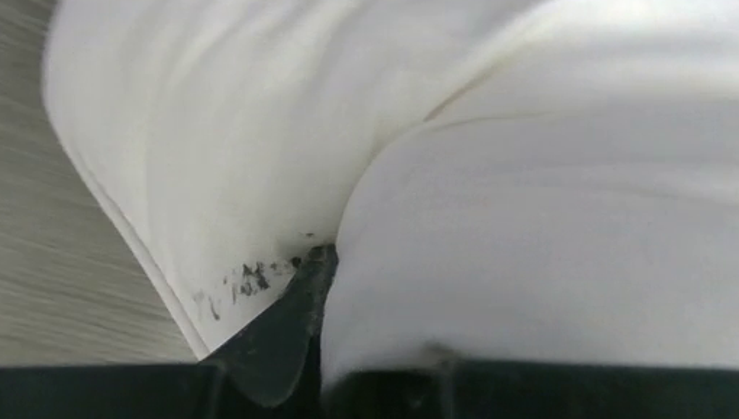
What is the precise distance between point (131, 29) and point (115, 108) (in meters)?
0.034

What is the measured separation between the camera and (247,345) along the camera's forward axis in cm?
8.9

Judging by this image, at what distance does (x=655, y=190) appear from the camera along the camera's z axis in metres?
0.260

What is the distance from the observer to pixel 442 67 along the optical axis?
26.4 cm

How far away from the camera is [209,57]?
0.265m

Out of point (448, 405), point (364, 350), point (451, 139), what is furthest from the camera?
point (451, 139)

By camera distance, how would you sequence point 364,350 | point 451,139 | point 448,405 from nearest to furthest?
1. point 448,405
2. point 364,350
3. point 451,139

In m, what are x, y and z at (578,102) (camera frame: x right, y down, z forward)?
(0.090, -0.046, 0.270)

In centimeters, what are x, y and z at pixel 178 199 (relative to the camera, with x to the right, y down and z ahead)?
(-8.1, -0.4, 26.6)

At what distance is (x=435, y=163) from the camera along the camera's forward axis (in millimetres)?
253

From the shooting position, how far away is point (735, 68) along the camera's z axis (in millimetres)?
286

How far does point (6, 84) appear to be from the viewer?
26.4 centimetres

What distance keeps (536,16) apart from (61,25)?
20.4 cm

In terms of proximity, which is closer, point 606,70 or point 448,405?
point 448,405

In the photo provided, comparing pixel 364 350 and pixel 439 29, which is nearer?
pixel 364 350

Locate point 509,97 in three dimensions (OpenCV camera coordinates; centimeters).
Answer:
(6.0, -4.8, 26.7)

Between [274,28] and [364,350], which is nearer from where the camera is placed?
[364,350]

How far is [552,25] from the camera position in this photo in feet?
0.879

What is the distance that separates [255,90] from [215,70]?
0.065 feet

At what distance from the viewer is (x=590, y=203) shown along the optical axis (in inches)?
9.83

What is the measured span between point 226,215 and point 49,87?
3.74 inches

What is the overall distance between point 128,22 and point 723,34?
26.6 cm

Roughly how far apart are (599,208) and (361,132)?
0.101 metres
